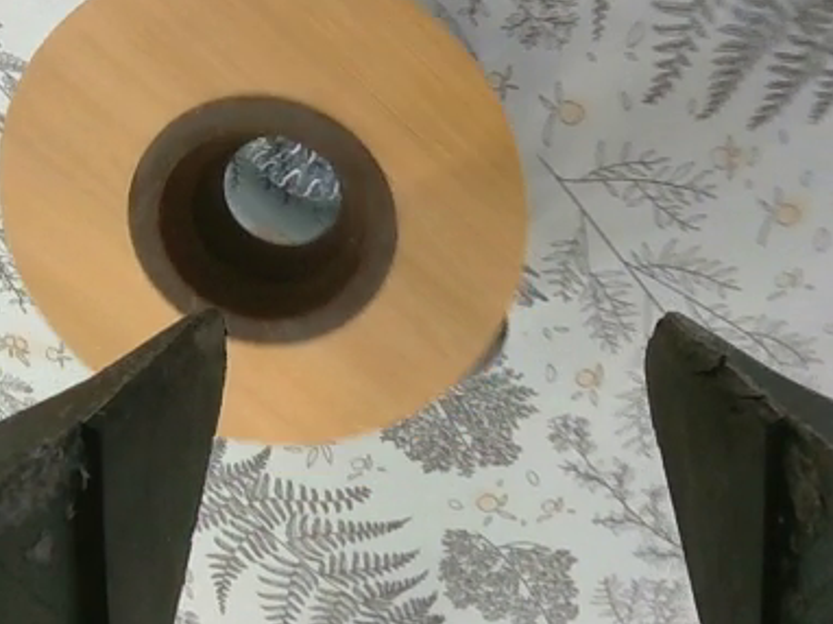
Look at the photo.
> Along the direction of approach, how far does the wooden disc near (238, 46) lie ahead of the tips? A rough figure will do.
about 6 cm
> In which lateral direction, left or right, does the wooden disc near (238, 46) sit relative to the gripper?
left
